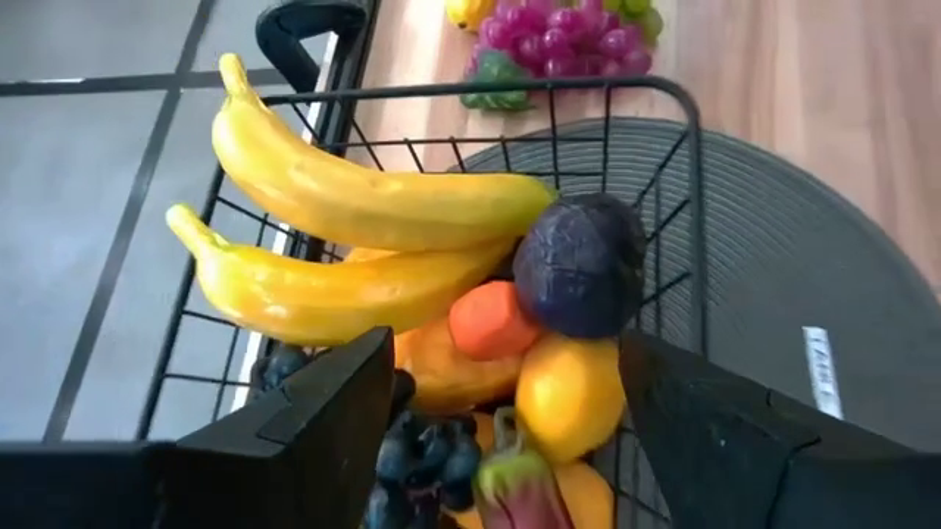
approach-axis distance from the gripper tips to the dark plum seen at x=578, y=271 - 77 mm
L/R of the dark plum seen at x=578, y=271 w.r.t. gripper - right
